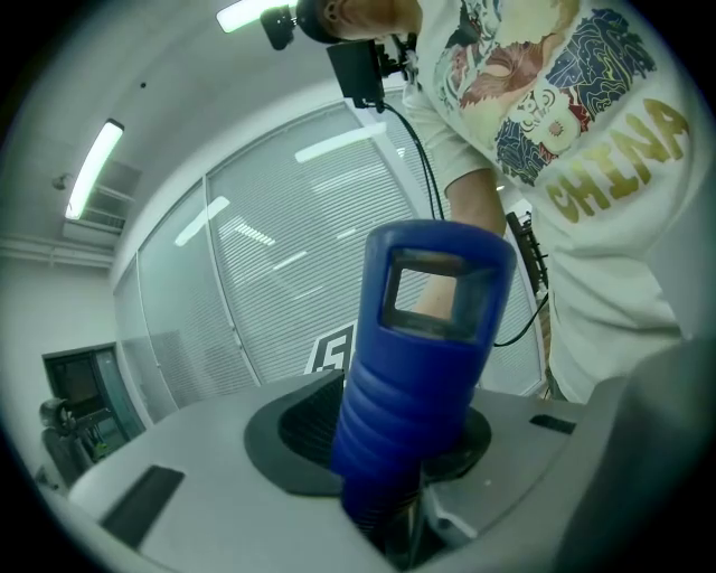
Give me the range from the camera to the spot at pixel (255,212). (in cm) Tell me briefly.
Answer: Maybe 97.4 cm.
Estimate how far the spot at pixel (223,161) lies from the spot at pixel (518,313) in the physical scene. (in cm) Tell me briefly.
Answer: Close to 254.0 cm.
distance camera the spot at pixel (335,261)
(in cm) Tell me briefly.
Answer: Approximately 92.8 cm.
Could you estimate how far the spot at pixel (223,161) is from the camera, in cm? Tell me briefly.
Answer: Somewhere near 100.2 cm.
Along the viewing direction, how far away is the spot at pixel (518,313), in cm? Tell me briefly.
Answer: That's 88.4 cm.
